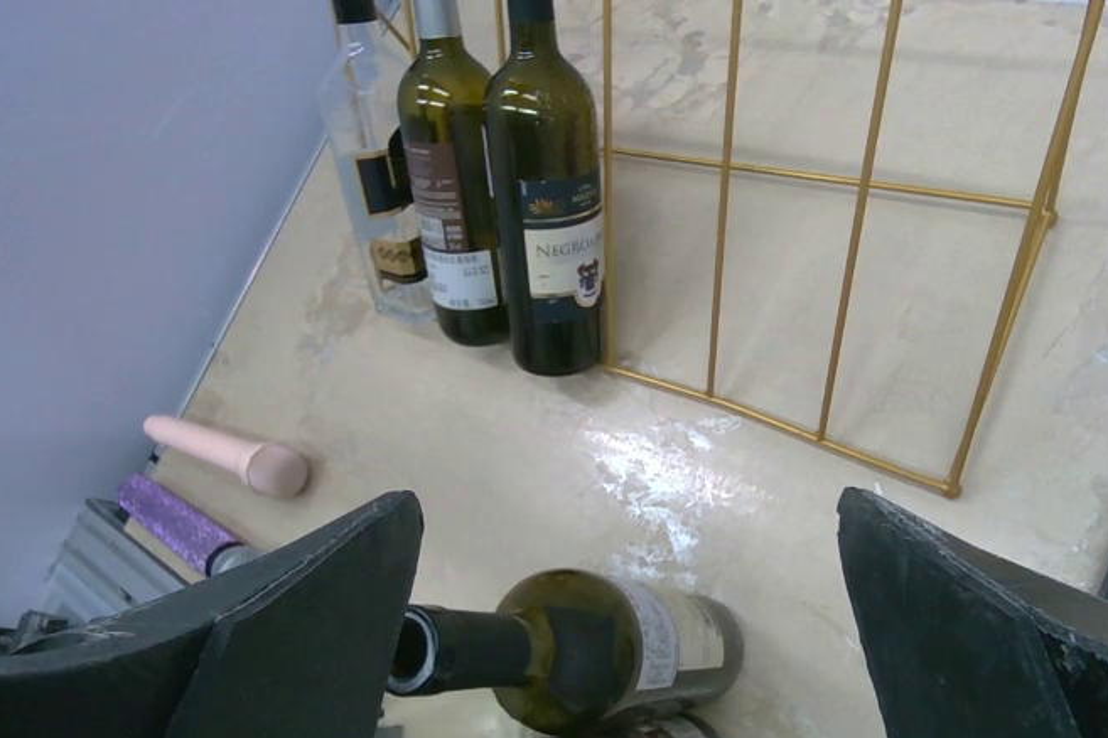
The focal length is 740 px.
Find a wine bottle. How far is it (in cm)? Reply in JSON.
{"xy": [599, 649], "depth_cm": 31.1}
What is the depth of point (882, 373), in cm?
49.5
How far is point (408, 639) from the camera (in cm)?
24.2
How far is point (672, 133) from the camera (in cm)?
62.3
